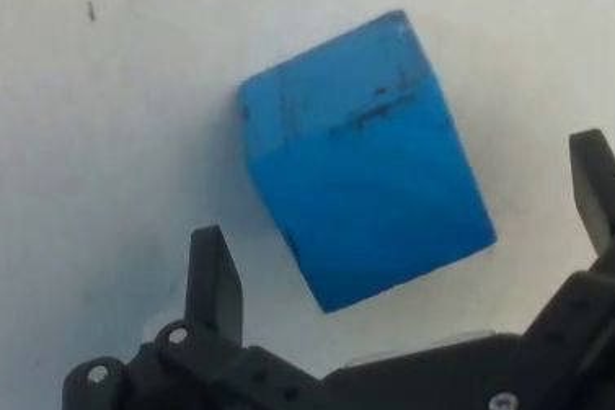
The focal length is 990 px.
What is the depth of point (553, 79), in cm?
28.0
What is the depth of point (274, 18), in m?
0.27
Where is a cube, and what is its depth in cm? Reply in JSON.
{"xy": [369, 159], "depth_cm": 23.3}
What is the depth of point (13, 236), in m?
0.30
